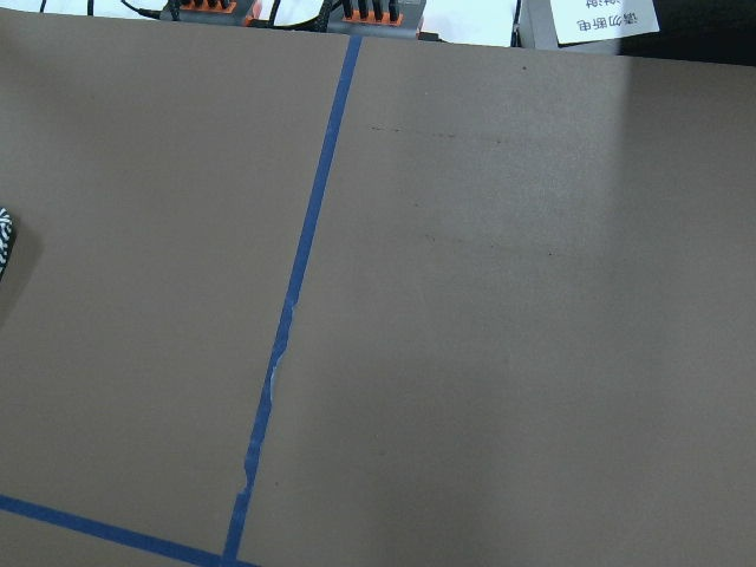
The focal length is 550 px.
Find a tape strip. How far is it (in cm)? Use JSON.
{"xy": [350, 59], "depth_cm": 43.7}
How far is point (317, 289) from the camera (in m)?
0.396
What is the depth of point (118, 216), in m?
0.434
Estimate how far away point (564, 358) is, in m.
0.362
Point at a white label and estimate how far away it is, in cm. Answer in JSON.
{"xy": [581, 20], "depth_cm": 44.6}
